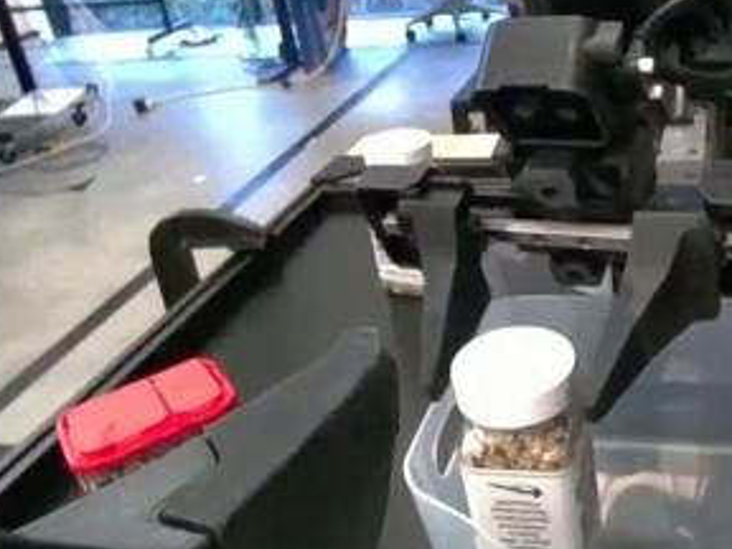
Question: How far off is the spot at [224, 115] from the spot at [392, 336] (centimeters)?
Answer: I'd say 379.7 cm.

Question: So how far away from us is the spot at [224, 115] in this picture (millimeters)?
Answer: Around 4184 mm.

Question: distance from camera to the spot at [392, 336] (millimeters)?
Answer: Its depth is about 539 mm.

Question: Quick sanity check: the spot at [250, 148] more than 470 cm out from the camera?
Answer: No

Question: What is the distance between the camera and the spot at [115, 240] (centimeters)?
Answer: I'd estimate 305.9 cm.

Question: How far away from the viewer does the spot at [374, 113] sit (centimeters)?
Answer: The depth is 380.5 cm.

